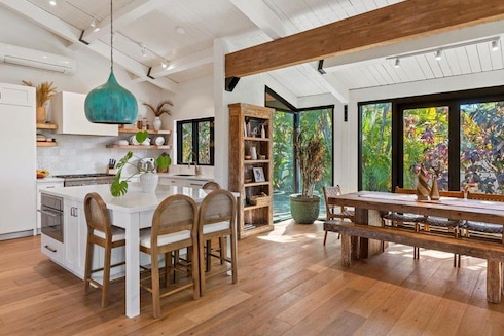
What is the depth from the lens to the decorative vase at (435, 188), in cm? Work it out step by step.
Edge pixels: (434, 176), (434, 200)
True span parallel to the image plane ≈ 27.5 cm
Apparent span = 200 - 176 = 24 px
Focal length ≈ 320 px
Depth = focal length * true span / apparent span = 320 * 27.5 / 24 = 366.7 cm
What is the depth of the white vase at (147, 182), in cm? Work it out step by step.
Edge pixels: (148, 172), (148, 193)
True span parallel to the image plane ≈ 21.7 cm
Apparent span = 193 - 172 = 21 px
Depth = focal length * true span / apparent span = 320 * 21.7 / 21 = 330.7 cm
